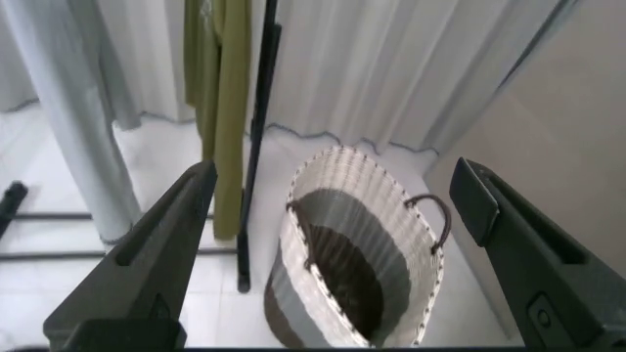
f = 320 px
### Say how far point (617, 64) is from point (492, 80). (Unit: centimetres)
56.7

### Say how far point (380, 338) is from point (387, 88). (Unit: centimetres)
104.6

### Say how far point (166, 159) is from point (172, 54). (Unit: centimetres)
41.4

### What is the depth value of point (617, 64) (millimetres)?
888

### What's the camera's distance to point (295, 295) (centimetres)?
69.9

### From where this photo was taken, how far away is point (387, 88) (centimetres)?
141.8

